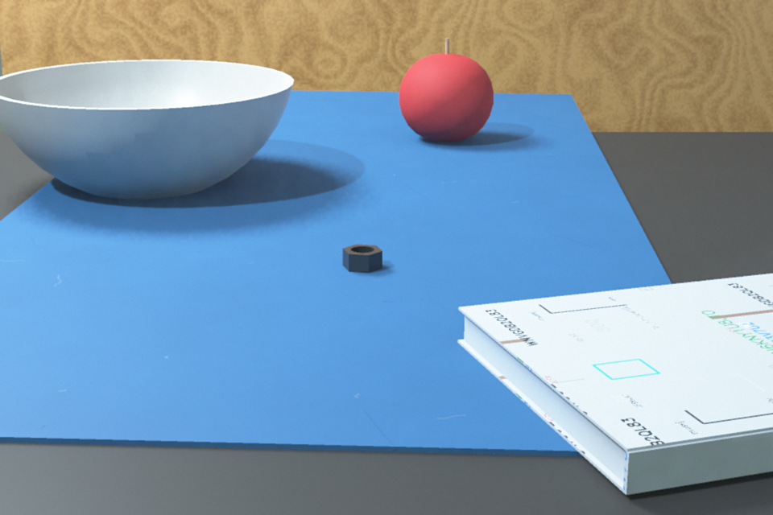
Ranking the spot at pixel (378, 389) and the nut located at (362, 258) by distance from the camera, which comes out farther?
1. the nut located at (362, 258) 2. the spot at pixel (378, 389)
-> 1
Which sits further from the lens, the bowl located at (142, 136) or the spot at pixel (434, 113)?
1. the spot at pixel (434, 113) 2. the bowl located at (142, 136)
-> 1
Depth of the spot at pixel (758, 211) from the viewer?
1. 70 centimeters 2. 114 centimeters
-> 1
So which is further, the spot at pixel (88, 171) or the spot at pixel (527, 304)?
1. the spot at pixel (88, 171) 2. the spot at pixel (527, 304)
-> 1
